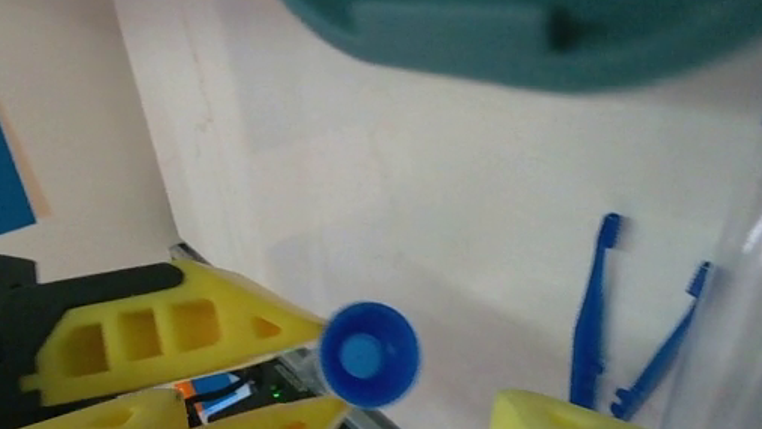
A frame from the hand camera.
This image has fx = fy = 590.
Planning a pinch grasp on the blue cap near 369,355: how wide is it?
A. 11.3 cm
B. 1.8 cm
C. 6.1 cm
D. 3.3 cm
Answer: B.
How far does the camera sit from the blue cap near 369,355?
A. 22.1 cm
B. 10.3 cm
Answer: B.
